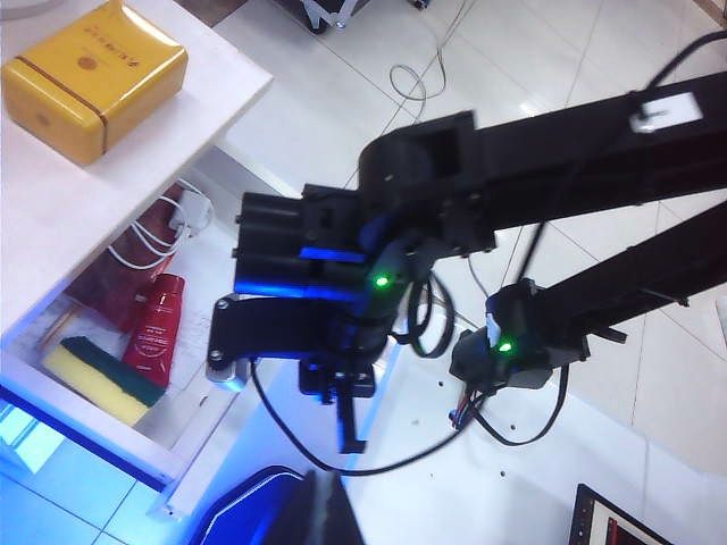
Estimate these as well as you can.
Input: So how far away from us is the yellow box near (93, 76) in this picture?
Output: 427 millimeters
Input: Estimate how far from the lens the cleaning sponge near (106, 370) is.
Output: 491 millimeters
Input: does the camera sit more than 3000 millimeters from the spot at (323, 23)
Output: no
